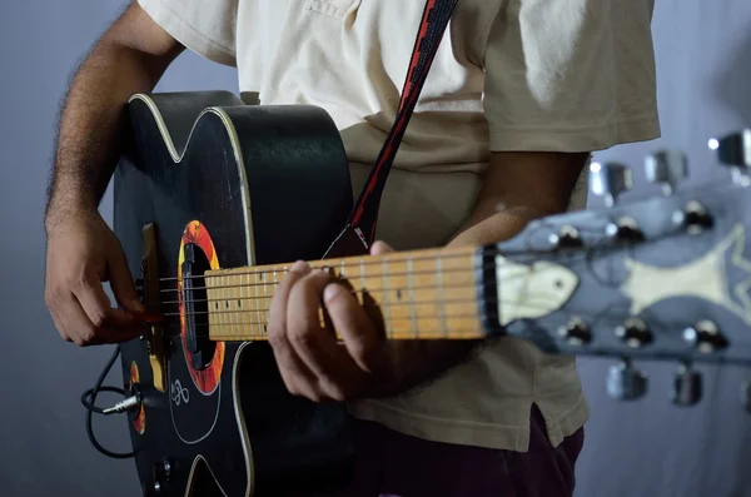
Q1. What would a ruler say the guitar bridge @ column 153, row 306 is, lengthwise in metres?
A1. 0.16 m.

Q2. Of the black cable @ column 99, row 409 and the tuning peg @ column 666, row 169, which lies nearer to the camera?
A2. The tuning peg.

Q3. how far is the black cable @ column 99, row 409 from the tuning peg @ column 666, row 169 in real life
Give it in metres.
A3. 0.86 m.

